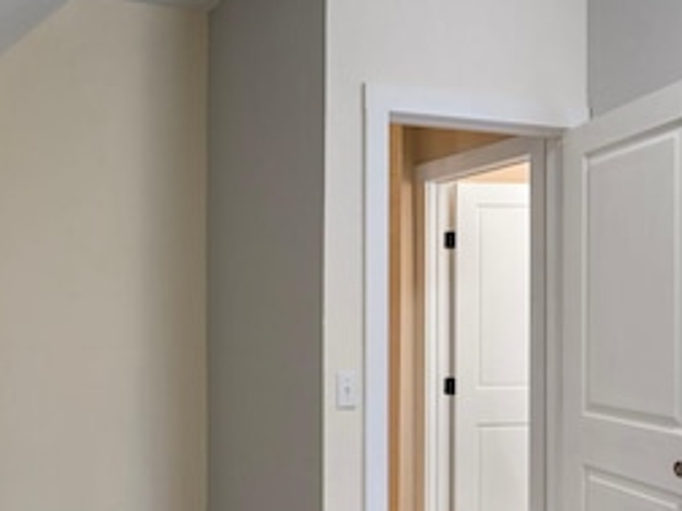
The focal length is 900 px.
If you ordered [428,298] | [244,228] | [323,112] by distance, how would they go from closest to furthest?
1. [323,112]
2. [244,228]
3. [428,298]

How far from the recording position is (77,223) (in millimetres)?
3554

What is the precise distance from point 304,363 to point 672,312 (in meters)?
1.09

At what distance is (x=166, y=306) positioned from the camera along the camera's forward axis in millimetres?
3688

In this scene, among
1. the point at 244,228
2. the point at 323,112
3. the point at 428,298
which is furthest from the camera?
the point at 428,298

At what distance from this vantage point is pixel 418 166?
4475 mm

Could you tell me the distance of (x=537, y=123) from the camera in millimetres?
3204

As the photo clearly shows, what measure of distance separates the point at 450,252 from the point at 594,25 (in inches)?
54.9

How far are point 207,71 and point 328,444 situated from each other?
71.1 inches

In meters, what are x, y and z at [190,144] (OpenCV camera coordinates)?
(-0.63, -0.45, 3.81)

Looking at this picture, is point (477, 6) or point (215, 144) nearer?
point (477, 6)

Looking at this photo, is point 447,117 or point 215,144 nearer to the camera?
point 447,117

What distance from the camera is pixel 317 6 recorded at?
2937mm

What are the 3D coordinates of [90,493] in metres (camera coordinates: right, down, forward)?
(-1.01, 0.96, 3.47)

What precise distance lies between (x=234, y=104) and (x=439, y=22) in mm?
887

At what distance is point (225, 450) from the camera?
3.52 meters

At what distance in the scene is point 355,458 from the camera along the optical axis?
110 inches

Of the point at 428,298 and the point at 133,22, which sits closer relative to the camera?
the point at 133,22

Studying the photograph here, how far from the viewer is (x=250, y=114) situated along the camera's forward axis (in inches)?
134

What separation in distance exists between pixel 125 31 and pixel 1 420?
5.35ft

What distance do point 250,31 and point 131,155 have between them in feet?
2.31

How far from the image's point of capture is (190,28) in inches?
151

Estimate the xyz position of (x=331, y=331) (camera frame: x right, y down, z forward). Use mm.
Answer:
(-34, 239, 2797)
